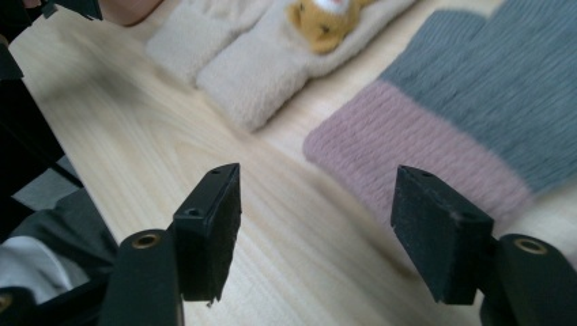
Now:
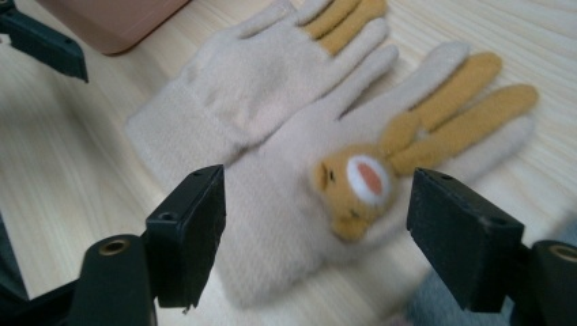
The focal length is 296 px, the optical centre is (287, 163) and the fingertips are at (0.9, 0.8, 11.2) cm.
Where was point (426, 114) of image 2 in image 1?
out of view
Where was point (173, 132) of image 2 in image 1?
[181, 37]
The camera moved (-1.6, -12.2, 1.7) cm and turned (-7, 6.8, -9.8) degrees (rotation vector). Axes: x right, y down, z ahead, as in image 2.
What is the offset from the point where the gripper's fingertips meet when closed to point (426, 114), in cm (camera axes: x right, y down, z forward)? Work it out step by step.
Match in image 1: out of view, so can't triangulate
Depth by eye ≈ 16.5 cm
Right of the camera = (x - centre x) * depth / focal length = (426 - 287) * 16.5 / 296 = 7.7 cm
Down from the camera = (y - centre y) * depth / focal length = (114 - 163) * 16.5 / 296 = -2.7 cm
Offset = (right, down, depth) - fingertips = (7.7, -2.7, 16.5) - (0.9, 0.8, 11.2) = (6.8, -3.5, 5.3) cm
Between the fingers? no
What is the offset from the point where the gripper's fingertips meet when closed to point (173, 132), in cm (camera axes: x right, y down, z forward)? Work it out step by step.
Match in image 1: (181, 37)
Lens distortion: small
With the camera's turn undone = (181, 37) rotated by (7, -6.8, 9.8) degrees = (160, -38)
Shift in y = -38 - 132 = -170 px
Pixels from centre = -38 - 163 = -201 px
Depth = (focal length * move down - pixels from centre * move ahead) / shift = (296 * (-12.2) - (-201) * 1.7) / (-170) = (-3611.2 - (-341.7)) / (-170) = -3269.5 / (-170) = 19.2 cm
Right of the camera = (x - centre x) * depth / focal length = (173 - 287) * 19.2 / 296 = -7.4 cm
Down from the camera = (y - centre y) * depth / focal length = (132 - 163) * 19.2 / 296 = -2.0 cm
Offset = (right, down, depth) - fingertips = (-7.4, -2.0, 19.2) - (0.9, 0.8, 11.2) = (-8.3, -2.8, 8.0) cm
Between the fingers? no
